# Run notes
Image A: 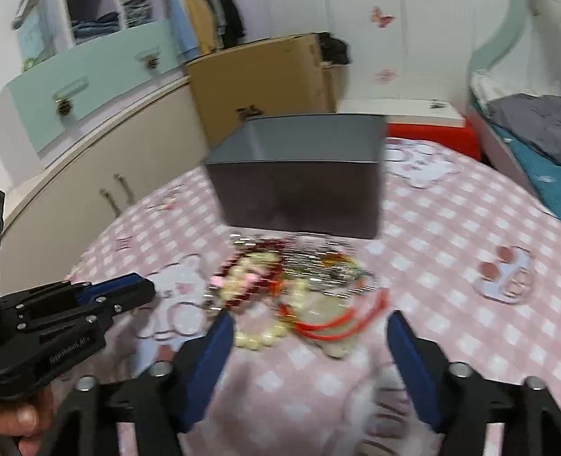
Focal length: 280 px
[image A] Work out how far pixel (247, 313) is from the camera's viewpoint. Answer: around 18.3 cm
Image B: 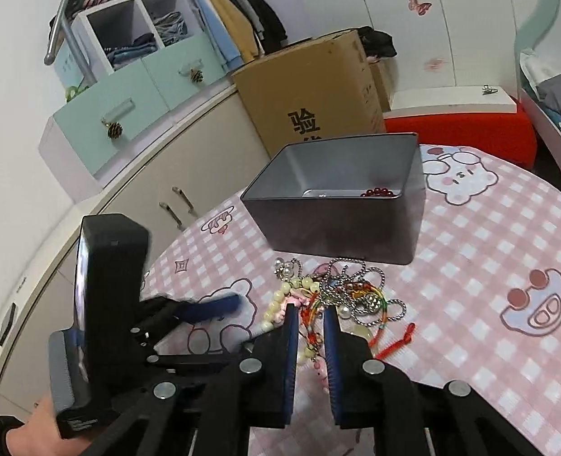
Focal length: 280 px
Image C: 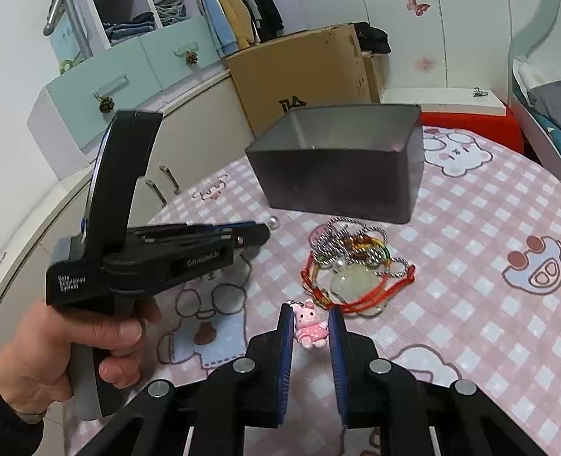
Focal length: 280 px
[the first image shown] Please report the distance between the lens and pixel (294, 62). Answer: around 78.5 cm
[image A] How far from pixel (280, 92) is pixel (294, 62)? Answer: around 12.1 cm
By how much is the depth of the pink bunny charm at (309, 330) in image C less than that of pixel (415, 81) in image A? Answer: 114.7 cm
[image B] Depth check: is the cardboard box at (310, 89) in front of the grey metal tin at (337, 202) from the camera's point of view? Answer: nope
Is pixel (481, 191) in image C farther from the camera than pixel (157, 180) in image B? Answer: nope
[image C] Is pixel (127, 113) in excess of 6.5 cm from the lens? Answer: yep
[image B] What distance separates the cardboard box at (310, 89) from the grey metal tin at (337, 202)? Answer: around 82.1 cm
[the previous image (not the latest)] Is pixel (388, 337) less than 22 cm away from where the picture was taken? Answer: yep
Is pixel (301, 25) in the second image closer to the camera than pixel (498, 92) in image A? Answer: nope
